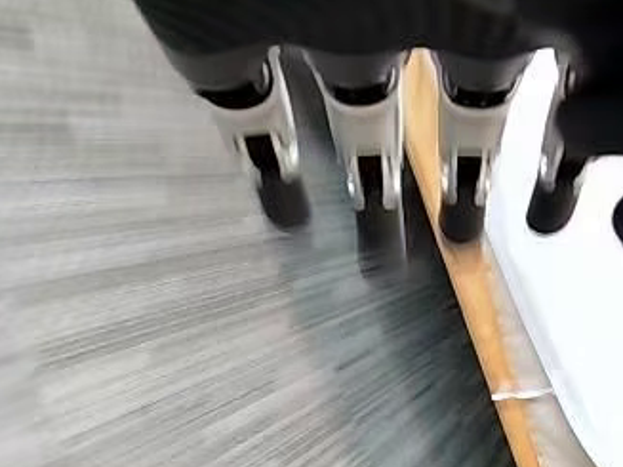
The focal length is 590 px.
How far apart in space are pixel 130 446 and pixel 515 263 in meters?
0.435

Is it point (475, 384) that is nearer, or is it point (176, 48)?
point (176, 48)

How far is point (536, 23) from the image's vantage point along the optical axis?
2.45 inches

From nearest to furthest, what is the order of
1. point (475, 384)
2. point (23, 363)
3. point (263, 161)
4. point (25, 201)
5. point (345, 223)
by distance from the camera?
point (263, 161) → point (23, 363) → point (25, 201) → point (345, 223) → point (475, 384)

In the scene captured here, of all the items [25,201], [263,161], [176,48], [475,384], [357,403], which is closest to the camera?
[176,48]

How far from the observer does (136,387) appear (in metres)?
0.624

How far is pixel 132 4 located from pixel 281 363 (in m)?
0.451

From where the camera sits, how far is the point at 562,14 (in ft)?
0.192

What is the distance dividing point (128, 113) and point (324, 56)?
27.00 inches

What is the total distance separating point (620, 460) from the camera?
557 mm

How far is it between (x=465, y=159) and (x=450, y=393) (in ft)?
2.943

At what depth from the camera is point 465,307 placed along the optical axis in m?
0.690

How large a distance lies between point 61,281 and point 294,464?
32.8 cm

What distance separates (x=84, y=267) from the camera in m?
0.637

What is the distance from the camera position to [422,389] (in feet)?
3.049

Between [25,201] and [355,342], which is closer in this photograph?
[25,201]

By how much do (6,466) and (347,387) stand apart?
422mm

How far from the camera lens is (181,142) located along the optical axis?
778mm

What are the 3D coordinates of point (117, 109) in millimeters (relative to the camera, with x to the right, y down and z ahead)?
(-205, -128, 733)

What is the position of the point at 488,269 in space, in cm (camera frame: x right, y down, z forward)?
(20.1, 3.9, 66.3)

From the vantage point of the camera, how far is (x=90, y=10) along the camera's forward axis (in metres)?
0.757

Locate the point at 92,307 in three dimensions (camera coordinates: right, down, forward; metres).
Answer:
(-0.211, 0.076, 0.626)

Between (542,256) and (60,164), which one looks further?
(60,164)
